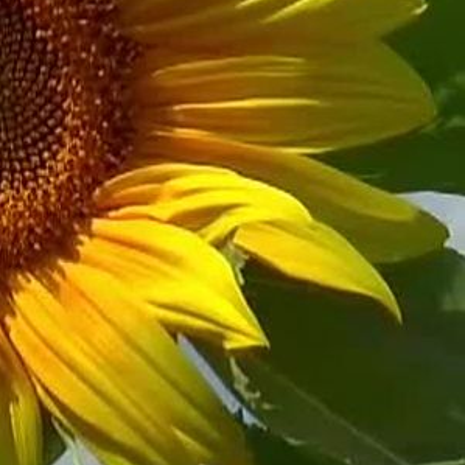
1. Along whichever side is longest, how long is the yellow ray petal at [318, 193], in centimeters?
Around 7.0 centimeters, longest side.
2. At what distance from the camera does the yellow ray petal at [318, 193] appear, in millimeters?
About 858 millimeters.
